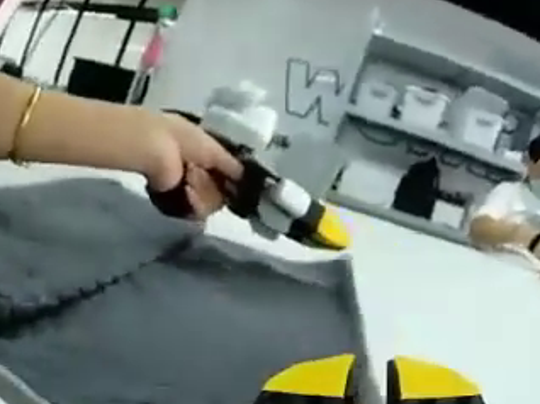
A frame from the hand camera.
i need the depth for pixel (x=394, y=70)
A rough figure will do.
263 centimetres

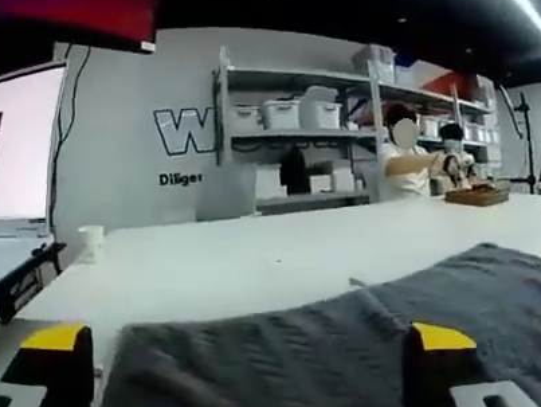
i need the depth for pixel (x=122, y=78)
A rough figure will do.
243 centimetres

